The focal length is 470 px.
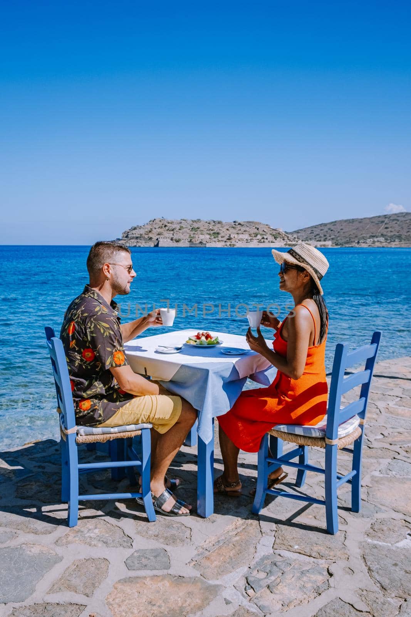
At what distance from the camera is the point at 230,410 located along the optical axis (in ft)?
10.1

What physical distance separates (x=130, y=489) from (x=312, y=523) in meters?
1.26

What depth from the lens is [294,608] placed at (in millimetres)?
2102

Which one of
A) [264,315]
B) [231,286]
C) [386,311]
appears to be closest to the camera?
[264,315]

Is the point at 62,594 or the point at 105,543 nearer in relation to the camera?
the point at 62,594

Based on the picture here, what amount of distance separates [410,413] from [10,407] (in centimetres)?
468

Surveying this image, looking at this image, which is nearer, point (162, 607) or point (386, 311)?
point (162, 607)

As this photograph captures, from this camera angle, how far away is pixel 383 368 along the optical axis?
22.6ft

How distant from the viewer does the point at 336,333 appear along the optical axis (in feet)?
39.2

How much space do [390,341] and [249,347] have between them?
8.07 meters

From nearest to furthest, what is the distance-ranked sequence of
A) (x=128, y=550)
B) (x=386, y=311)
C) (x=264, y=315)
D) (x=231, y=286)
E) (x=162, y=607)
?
1. (x=162, y=607)
2. (x=128, y=550)
3. (x=264, y=315)
4. (x=386, y=311)
5. (x=231, y=286)

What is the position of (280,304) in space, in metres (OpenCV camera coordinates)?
(3.44, -0.18, 21.62)

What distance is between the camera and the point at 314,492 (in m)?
3.29

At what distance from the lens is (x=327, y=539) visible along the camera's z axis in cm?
267

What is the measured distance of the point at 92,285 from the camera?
2967 millimetres

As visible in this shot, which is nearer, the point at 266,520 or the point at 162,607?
the point at 162,607

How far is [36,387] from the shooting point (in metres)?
6.93

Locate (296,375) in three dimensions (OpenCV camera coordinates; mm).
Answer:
(530, 388, 2756)

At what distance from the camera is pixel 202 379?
2857mm

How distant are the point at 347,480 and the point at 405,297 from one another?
21.9 m

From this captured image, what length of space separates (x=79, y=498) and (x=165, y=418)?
0.67 metres

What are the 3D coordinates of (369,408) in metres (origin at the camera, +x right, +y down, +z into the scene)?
(1.73, 1.05, 5.00)

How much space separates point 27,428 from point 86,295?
9.44ft
